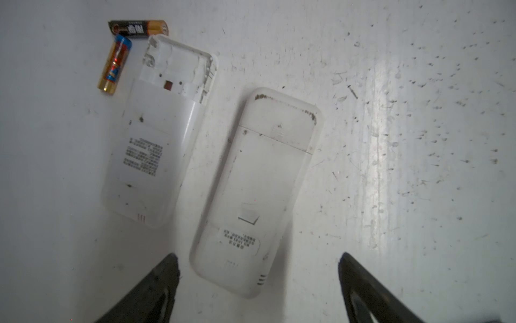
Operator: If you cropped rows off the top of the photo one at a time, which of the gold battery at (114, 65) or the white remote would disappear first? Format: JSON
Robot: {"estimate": "the gold battery"}
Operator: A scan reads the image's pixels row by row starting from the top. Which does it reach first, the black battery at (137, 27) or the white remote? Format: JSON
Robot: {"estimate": "the black battery"}
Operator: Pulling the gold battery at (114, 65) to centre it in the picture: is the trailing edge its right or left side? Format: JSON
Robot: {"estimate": "left"}
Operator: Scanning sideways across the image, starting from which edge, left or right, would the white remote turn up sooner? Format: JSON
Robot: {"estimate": "left"}
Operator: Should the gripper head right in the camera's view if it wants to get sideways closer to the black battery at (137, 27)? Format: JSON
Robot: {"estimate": "no"}
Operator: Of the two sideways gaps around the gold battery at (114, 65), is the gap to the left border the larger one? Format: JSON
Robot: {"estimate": "no"}
